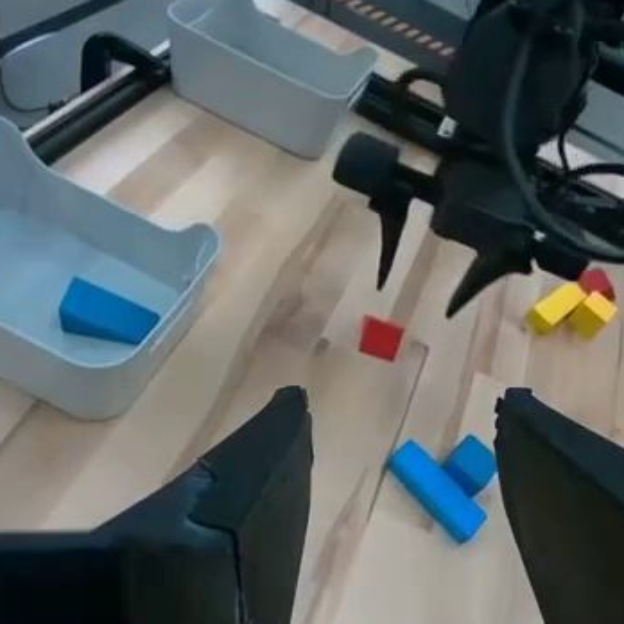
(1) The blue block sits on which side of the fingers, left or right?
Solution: left
